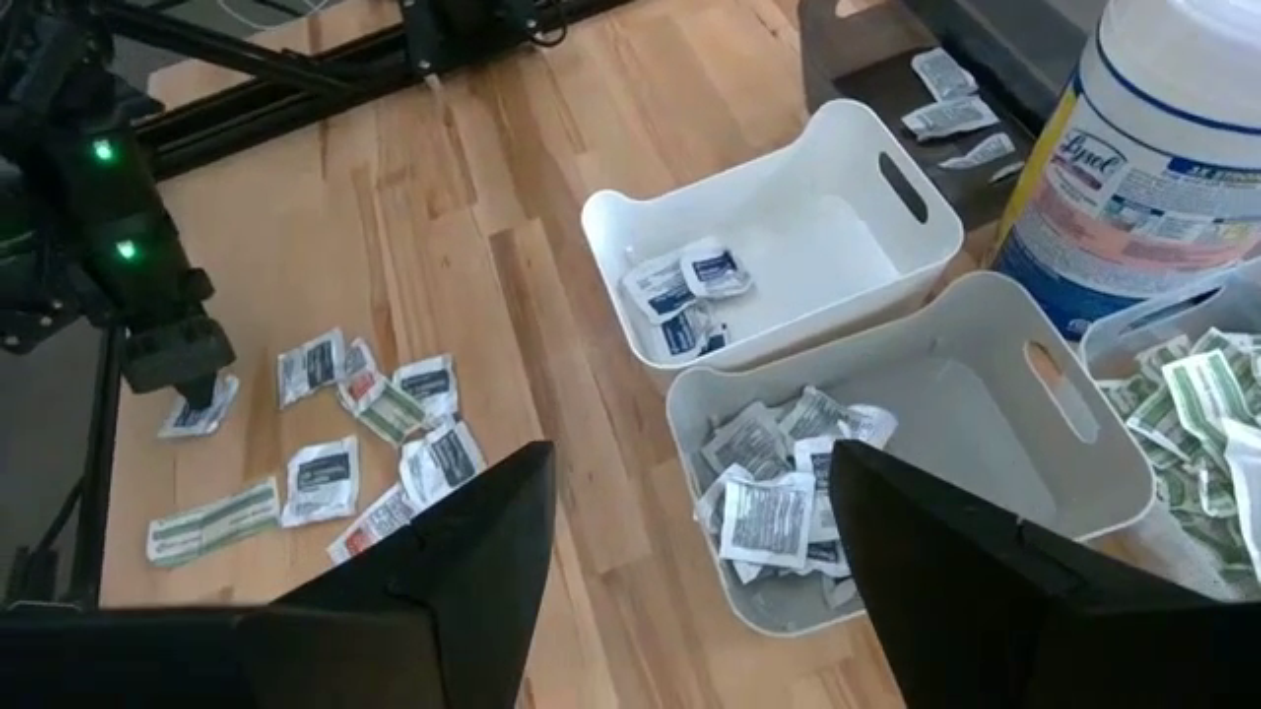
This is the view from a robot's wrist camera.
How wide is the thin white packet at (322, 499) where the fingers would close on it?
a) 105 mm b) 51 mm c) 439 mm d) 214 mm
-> b
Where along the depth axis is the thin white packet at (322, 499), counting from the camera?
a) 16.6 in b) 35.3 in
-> a
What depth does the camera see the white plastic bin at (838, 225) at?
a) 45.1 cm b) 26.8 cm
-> a
